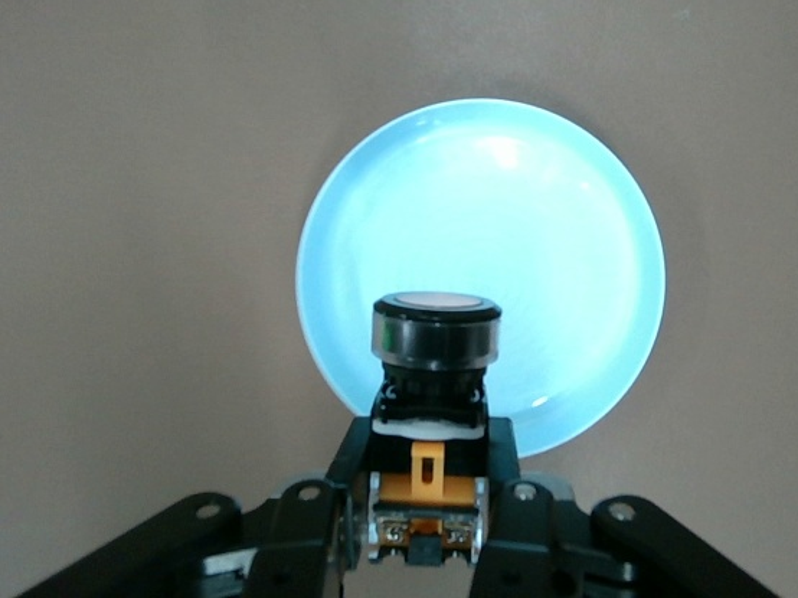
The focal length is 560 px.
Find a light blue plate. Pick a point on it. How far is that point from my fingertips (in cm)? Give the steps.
Where the fingertips would meet: at (430, 469), depth ≈ 16.4 cm
Light blue plate: at (487, 198), depth ≈ 28.9 cm
Ahead = object depth - fingertip depth = 28.9 - 16.4 = 12.5 cm
Right of the fingertips ≈ 2.2 cm
Down from the fingertips ≈ -9.3 cm
Straight-line distance = sqrt(ahead^2 + right^2 + down^2) = sqrt(12.5^2 + 2.2^2 + (-9.3)^2) = 15.7 cm
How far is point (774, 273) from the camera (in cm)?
29.7
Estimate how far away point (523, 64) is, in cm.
28.4
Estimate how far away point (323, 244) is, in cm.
28.6
